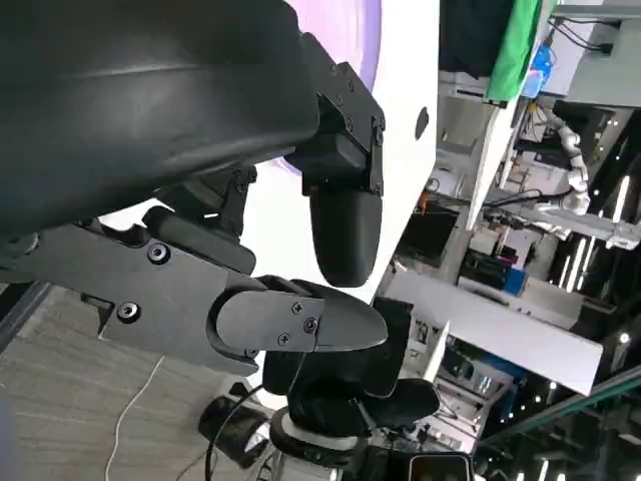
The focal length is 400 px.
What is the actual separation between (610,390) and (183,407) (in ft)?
13.14

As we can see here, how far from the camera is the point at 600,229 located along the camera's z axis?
2157 mm

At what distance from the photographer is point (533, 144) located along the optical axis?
2.76 metres

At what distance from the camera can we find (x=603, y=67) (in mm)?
1264

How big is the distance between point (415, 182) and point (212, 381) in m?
1.34

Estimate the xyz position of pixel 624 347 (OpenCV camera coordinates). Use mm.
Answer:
(3036, 1074, 3963)

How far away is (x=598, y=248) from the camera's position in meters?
4.60

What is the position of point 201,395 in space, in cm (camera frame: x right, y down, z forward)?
(-52.9, 65.7, 167.7)

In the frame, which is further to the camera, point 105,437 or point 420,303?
point 420,303

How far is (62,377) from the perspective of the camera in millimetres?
1051

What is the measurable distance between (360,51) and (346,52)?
18mm

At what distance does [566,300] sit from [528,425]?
152.1 cm

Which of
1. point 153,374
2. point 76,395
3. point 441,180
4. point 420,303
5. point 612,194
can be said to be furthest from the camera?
point 612,194

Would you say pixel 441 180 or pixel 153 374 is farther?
pixel 441 180

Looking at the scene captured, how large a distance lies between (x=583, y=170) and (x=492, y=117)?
132.3cm

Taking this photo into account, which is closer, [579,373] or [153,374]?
[153,374]

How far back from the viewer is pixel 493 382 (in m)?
4.49

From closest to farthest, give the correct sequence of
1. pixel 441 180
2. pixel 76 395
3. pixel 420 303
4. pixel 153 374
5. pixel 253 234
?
pixel 253 234, pixel 76 395, pixel 153 374, pixel 441 180, pixel 420 303

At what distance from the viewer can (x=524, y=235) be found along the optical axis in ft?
16.03

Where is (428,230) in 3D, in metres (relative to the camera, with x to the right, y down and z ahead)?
(0.724, -0.079, 2.798)

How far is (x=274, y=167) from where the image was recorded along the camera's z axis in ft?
1.13

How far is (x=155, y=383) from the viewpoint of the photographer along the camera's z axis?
1.39 m

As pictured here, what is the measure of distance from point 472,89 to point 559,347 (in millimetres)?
2459
